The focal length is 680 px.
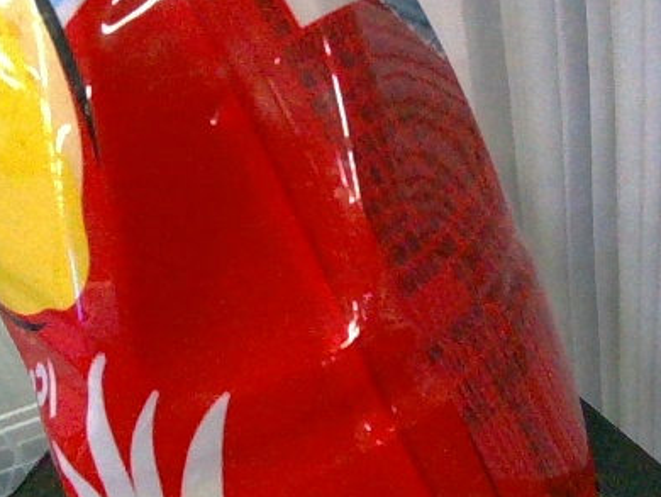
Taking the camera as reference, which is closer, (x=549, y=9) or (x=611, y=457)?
(x=611, y=457)

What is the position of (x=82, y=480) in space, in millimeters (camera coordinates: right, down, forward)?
(-25, 23, 67)

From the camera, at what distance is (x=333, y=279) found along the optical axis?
60mm

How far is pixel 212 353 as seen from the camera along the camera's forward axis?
0.061 meters

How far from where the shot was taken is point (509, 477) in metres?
0.066

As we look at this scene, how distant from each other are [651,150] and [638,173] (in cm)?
3.3

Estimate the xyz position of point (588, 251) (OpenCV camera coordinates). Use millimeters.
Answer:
(237, 2, 646)

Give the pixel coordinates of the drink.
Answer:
[285, 341]

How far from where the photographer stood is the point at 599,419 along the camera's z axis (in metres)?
0.084

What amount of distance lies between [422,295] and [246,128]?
22 millimetres

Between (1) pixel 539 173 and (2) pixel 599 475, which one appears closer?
(2) pixel 599 475

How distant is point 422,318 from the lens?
0.203 feet

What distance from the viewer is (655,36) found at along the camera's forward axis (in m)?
0.430

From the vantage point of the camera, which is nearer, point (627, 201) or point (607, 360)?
point (627, 201)

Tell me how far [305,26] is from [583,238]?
0.630 meters

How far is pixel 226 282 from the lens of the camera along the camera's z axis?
0.198 feet

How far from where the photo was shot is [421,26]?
70 millimetres

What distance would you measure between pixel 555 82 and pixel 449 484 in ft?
1.872
